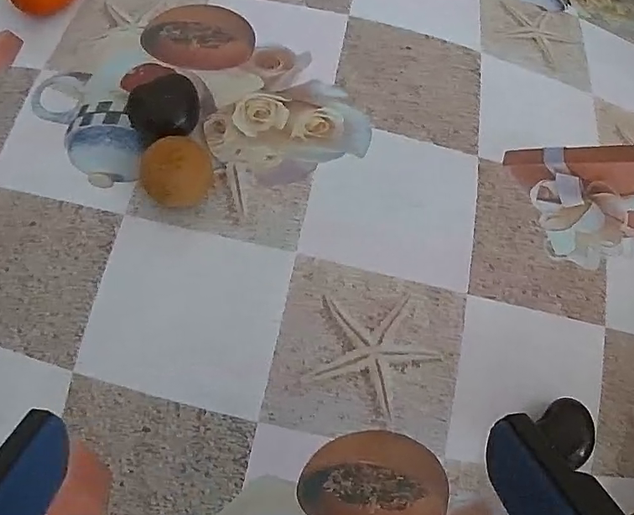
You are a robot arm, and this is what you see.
Query: Could you check if the spot at pixel x=53, y=273 is closer to the camera than 8cm?
Result: No
Query: Could you check if the spot at pixel x=433, y=59 is closer to the camera than 40cm?
Result: Yes
Query: Could you check if the spot at pixel x=4, y=207 is closer to the camera than 8.5cm?
Result: No
Query: Could you check if the spot at pixel x=104, y=203 is closer to the camera than 41cm?
Result: Yes
